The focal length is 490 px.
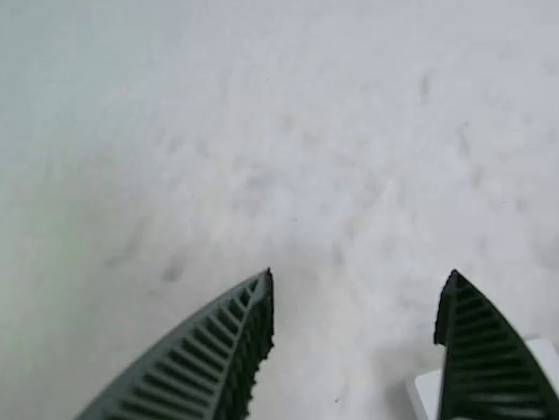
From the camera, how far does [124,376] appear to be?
91mm

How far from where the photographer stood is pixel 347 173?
188 millimetres

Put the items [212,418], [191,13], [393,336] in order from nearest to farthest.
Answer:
[212,418] → [393,336] → [191,13]

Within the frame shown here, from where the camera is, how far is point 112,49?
224 mm

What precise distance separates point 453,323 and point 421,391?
0.059 meters

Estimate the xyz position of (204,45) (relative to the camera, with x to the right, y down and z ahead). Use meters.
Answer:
(-0.034, -0.074, 0.217)

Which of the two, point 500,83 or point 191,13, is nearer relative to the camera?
point 500,83

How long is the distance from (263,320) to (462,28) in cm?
15.5

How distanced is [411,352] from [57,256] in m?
0.137

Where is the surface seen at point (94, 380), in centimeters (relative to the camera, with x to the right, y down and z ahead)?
(-6.5, 6.0, 17.7)

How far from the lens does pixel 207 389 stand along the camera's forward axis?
8.9cm

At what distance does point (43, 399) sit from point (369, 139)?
15.3 cm

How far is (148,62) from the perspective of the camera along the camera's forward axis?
8.60 inches

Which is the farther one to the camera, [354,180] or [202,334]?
[354,180]

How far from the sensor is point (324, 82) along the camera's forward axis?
0.202 meters

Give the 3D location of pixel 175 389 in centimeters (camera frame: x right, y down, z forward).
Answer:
(-1.8, 3.2, 8.9)

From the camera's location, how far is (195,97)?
8.22 inches

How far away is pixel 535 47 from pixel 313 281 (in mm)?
130

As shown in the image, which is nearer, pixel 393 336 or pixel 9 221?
pixel 393 336

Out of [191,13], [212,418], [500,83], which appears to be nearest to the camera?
[212,418]

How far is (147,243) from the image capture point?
7.48 inches

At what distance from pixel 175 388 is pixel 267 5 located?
0.181m

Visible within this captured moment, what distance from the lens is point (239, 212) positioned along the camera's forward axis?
0.620 feet
